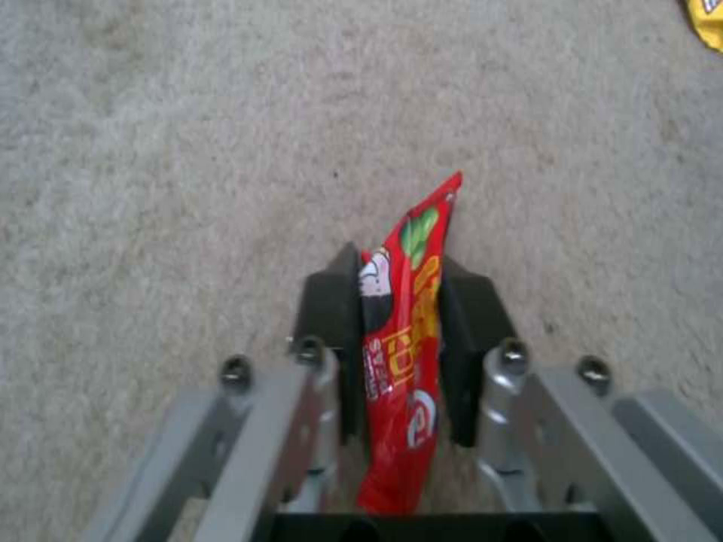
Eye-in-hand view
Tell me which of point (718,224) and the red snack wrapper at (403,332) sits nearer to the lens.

The red snack wrapper at (403,332).

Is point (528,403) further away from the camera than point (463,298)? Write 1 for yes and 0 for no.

0

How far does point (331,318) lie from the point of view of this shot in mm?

Roughly 98 mm.

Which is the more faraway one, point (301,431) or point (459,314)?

Point (459,314).

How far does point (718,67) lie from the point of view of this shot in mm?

Roughly 177 mm.

